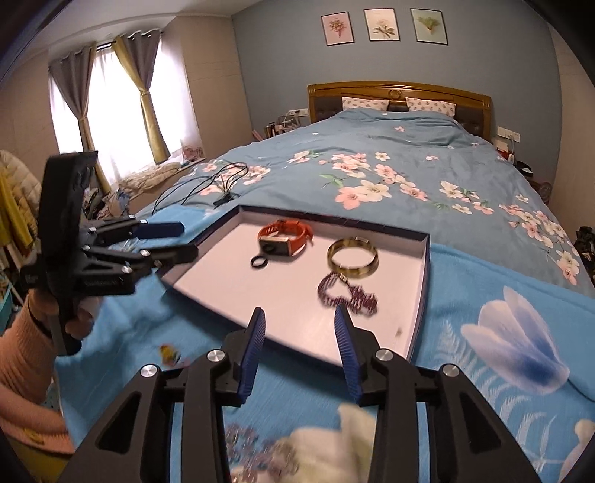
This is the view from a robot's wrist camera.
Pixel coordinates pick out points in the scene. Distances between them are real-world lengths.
The point at (409,211) and the point at (264,399) sit about 46.3 cm from each other.
The point at (486,195) and the point at (255,98) sit about 277.6 cm from each other.
The point at (312,83) and the point at (278,405) sit about 261.2 cm from each other.
Looking at the point at (264,399) and the point at (223,198), the camera sits closer to the point at (264,399).
